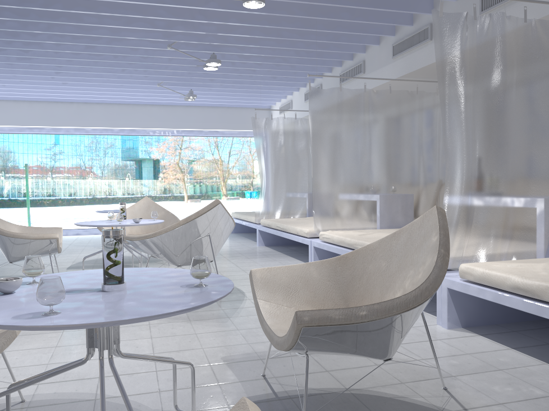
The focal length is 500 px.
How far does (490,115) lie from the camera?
3018 mm

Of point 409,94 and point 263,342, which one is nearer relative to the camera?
point 263,342

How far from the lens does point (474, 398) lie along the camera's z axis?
1.96 m

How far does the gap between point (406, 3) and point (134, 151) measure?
783 cm

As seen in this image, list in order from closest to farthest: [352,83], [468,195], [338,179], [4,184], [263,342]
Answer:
[263,342]
[468,195]
[338,179]
[352,83]
[4,184]

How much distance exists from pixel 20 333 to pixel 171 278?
1.75 meters

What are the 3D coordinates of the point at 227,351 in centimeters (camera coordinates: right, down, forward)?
(-24, 75, 257)

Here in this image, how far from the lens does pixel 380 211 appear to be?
528 centimetres

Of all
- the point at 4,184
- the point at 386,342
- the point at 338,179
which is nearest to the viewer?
the point at 386,342

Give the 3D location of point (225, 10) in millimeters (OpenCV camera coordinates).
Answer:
(-442, -1770, 4521)

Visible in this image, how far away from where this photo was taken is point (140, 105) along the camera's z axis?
9.38m

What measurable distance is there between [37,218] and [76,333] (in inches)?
338

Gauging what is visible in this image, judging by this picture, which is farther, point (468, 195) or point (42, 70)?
point (42, 70)

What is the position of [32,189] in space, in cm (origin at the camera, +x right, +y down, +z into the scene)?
(-514, -33, 1052)

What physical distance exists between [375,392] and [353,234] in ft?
8.73

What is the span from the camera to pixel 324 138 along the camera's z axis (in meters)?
5.06

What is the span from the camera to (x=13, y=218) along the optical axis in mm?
10438

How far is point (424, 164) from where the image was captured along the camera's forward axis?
5.40 meters

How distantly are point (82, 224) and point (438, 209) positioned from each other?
3.50 m

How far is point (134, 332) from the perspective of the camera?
2.92m

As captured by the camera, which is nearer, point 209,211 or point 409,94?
point 209,211

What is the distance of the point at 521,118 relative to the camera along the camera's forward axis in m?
3.09

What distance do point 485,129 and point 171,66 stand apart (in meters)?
4.82
